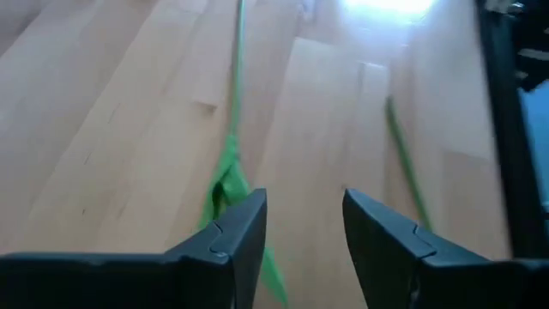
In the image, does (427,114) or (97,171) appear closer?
(97,171)

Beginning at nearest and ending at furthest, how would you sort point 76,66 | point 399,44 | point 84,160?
point 84,160, point 76,66, point 399,44

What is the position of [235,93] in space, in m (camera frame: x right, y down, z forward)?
(-0.034, -0.053, 0.230)

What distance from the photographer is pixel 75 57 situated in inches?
9.22

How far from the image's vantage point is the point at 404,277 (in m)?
0.062

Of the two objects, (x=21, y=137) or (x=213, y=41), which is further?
(x=213, y=41)

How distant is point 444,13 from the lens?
293 millimetres

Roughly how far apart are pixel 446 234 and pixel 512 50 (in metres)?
0.211

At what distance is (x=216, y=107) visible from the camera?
223 millimetres

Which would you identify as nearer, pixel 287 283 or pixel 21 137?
pixel 287 283

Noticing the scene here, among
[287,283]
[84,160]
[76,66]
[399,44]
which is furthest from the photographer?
[399,44]

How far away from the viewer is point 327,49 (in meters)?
0.258

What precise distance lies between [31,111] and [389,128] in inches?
11.03

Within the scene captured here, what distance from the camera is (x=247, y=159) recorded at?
0.675 feet

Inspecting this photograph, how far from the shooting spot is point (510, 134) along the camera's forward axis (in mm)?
230

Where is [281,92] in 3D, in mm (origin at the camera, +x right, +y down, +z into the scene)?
(4, -55, 234)

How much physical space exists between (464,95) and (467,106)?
0.44 inches

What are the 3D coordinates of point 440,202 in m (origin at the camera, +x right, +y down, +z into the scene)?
(0.120, 0.033, 0.203)

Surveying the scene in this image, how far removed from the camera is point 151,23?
0.256m

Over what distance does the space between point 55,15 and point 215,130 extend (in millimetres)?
195

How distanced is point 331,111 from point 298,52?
0.222 feet

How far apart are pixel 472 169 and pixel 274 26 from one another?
213mm

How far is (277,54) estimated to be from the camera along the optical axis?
0.824 ft
